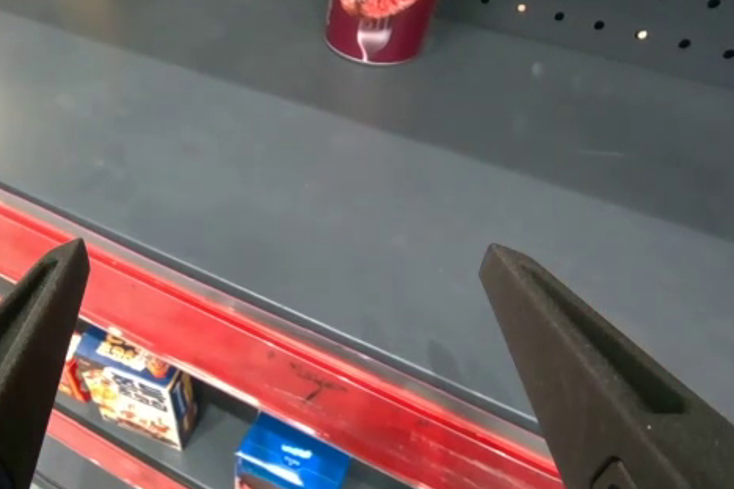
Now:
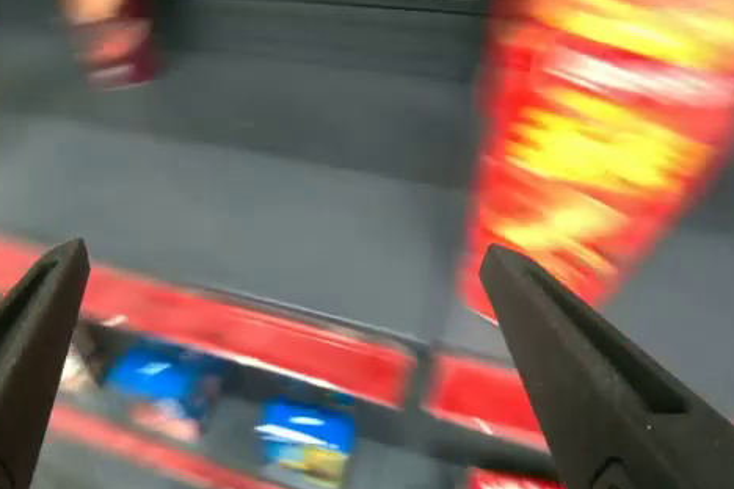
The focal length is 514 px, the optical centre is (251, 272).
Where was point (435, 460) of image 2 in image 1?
out of view
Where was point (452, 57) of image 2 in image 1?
out of view
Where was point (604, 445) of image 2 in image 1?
on the gripper
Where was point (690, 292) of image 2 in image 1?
out of view
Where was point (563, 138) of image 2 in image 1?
out of view
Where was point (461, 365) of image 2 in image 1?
out of view
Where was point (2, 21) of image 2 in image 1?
out of view
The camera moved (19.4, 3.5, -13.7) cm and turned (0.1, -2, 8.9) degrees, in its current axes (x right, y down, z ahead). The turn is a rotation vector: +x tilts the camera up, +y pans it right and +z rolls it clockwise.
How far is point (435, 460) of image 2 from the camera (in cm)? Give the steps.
In image 1: out of view, so can't triangulate
Estimated depth ~ 63.8 cm
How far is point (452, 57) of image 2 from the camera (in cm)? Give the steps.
In image 1: out of view, so can't triangulate
Estimated depth ~ 46.8 cm
